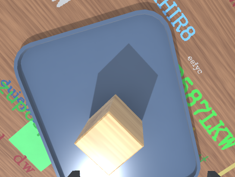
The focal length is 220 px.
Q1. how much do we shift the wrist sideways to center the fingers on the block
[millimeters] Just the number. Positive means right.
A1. -27

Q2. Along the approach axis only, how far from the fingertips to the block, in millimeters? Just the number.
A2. 80

